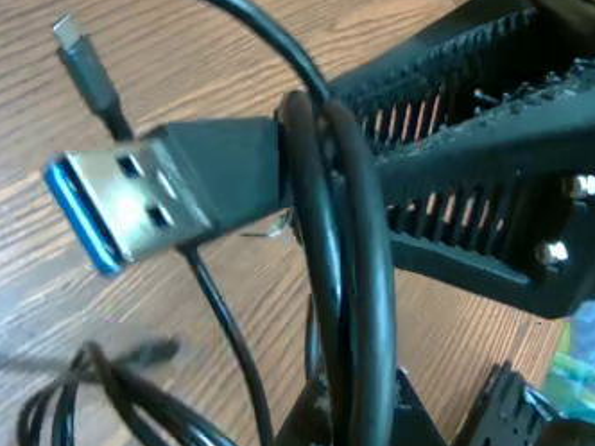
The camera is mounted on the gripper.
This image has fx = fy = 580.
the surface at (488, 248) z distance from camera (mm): 137
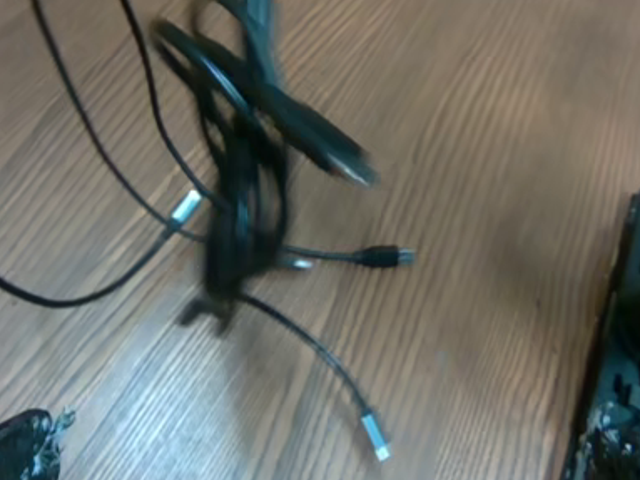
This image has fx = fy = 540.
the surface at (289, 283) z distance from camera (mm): 415
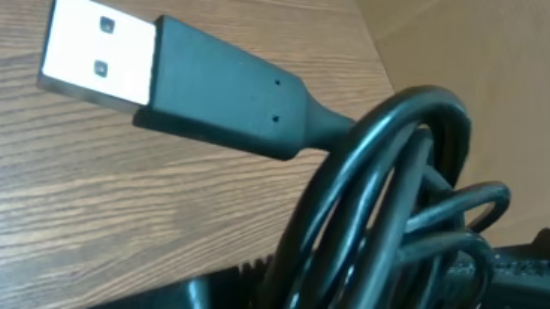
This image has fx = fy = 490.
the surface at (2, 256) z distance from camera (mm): 344
